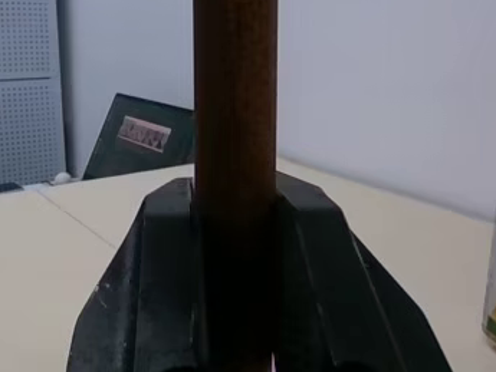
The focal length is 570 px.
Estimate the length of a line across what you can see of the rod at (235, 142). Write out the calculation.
Real span ~ 1.1 cm
Opposite edges: (197, 142), (275, 142)
Span in the image = 275 - 197 = 78 px
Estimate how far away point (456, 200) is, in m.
0.670
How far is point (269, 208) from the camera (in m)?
0.080
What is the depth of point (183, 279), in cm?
6.8
